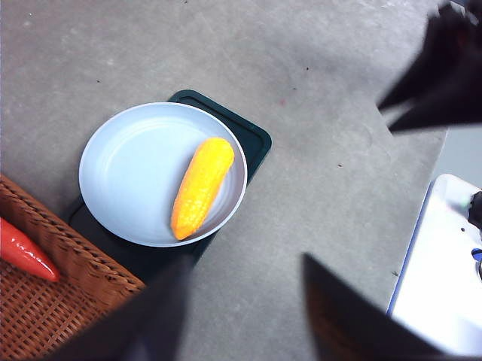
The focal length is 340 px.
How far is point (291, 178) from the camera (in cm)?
48.3
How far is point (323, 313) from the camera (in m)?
0.094
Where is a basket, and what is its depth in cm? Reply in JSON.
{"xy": [53, 301], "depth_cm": 36.2}
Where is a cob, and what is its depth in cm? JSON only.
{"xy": [202, 186], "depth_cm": 42.4}
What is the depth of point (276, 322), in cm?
39.1
